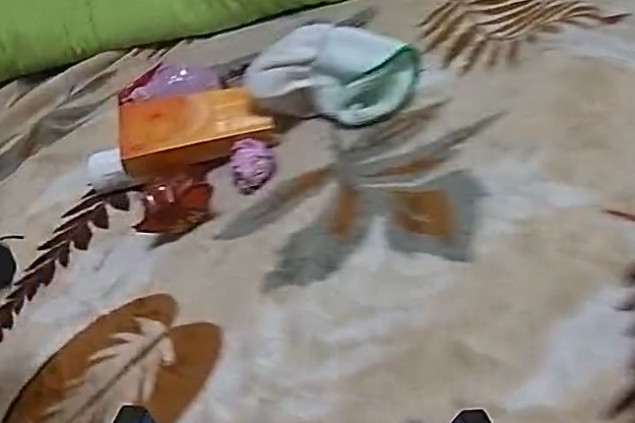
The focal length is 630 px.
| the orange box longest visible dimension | 3.9 inches |
